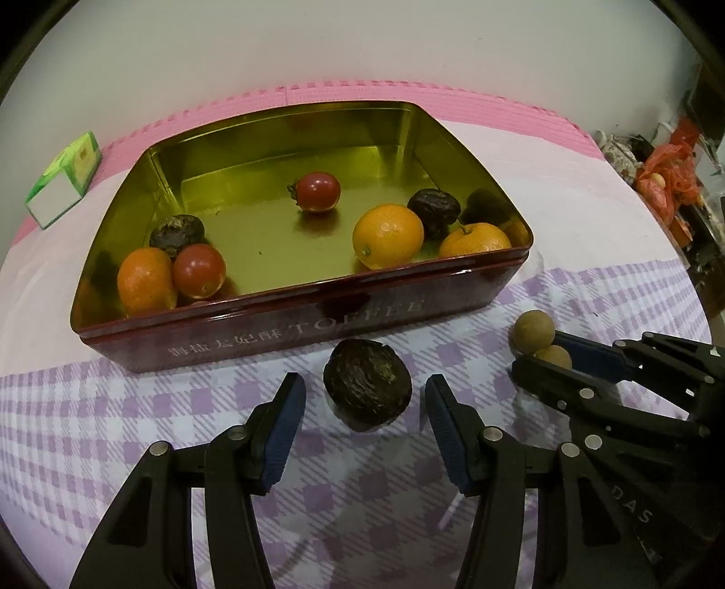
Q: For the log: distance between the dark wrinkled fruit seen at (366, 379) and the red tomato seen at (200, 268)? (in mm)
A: 99 mm.
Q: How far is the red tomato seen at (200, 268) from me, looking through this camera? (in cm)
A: 12.5 cm.
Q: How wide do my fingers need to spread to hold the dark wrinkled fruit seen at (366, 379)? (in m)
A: 0.037 m.
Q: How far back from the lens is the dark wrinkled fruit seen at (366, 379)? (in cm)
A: 10.3 cm.
